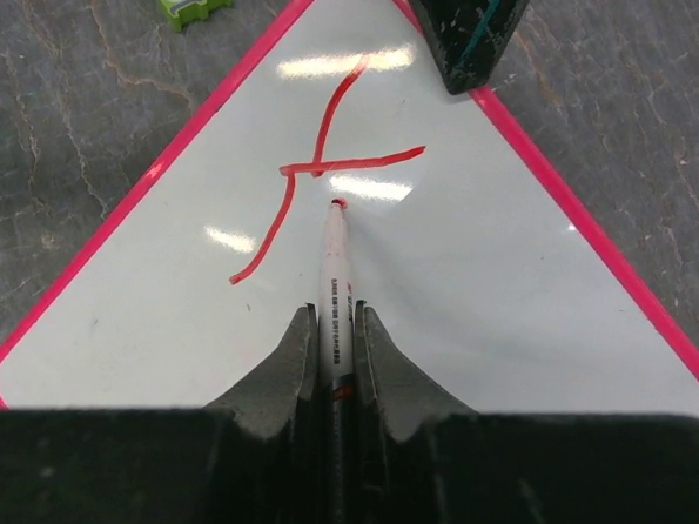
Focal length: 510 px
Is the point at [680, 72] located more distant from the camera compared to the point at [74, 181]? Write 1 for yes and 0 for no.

1

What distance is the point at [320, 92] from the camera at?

17.3 cm

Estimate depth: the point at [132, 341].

23.7 cm

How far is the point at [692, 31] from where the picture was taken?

46.0 cm

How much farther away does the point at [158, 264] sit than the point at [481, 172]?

5.3 cm

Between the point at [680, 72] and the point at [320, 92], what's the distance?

42.8 cm

